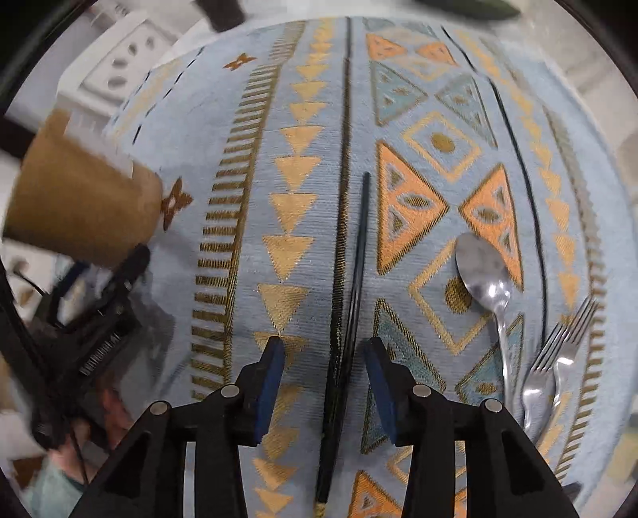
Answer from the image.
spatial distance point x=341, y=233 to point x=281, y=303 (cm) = 4.9
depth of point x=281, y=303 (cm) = 13.0
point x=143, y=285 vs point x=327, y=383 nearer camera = point x=327, y=383
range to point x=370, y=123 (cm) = 13.7
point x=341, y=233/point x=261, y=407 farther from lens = point x=341, y=233
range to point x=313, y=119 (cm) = 14.3
